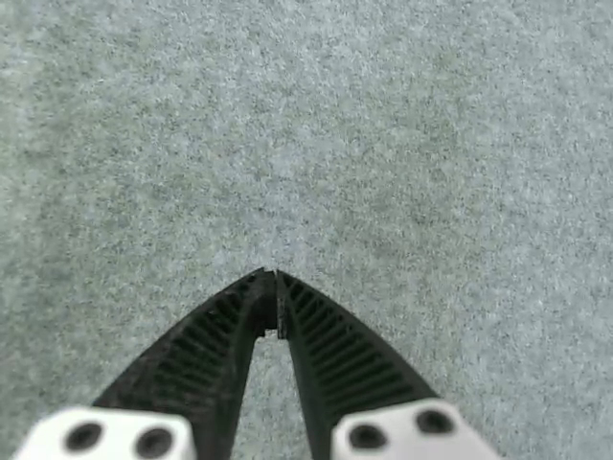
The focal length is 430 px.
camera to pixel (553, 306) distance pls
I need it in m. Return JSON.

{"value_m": 0.267}

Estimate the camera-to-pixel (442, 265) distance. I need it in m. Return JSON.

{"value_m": 0.250}

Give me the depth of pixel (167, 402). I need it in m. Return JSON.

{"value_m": 0.083}

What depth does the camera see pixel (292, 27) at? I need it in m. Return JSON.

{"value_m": 0.245}

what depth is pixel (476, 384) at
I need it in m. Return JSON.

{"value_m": 0.246}

